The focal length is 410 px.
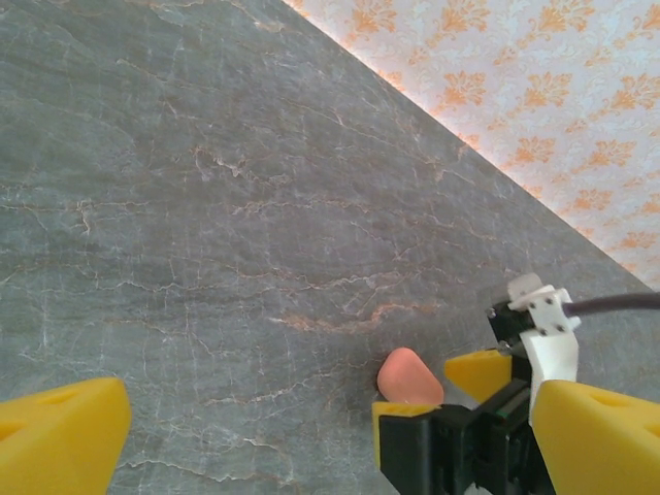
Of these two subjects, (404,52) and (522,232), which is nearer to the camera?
(404,52)

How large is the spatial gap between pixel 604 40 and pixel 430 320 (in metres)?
0.340

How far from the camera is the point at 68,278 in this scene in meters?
0.225

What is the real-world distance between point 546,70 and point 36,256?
509 mm

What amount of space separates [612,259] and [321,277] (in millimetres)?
591

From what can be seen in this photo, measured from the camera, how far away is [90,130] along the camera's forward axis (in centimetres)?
25.9

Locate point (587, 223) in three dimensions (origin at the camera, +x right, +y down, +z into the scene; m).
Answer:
(0.420, -0.040, 0.644)

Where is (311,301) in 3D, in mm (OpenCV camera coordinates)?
(-10, 41, 311)

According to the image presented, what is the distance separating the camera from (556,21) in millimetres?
405

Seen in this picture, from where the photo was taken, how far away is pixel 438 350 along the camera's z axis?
37.0 cm

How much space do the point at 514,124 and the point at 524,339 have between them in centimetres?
38.9

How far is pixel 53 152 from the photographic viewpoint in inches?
9.54

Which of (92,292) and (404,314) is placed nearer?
(92,292)

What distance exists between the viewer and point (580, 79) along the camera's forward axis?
0.451 metres

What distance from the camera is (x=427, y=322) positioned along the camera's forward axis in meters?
0.373

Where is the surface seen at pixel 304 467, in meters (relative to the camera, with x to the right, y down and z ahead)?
(-0.013, 0.144, 0.265)

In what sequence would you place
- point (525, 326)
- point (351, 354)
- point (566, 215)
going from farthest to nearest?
point (566, 215) → point (351, 354) → point (525, 326)

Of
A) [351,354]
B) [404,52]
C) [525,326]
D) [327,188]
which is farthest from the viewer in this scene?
[404,52]

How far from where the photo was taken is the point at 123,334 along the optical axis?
9.12 inches

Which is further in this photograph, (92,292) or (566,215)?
(566,215)

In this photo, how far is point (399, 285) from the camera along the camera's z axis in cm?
36.9

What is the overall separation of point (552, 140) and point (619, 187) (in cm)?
14.0

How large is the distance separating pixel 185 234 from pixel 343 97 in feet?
0.761
